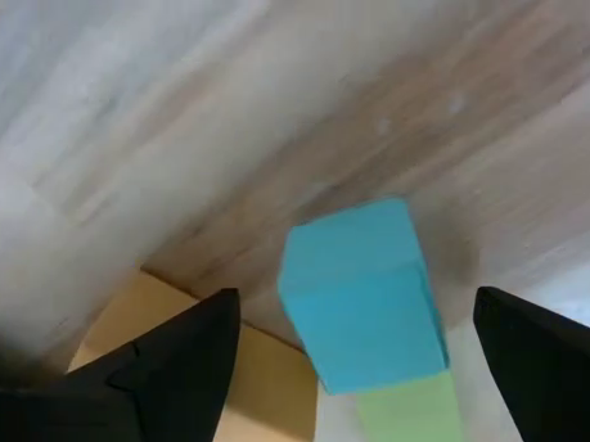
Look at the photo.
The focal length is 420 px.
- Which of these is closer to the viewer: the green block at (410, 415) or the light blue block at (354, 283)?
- the light blue block
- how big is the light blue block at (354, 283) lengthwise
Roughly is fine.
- ~42 millimetres
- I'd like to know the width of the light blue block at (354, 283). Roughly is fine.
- ~29 millimetres
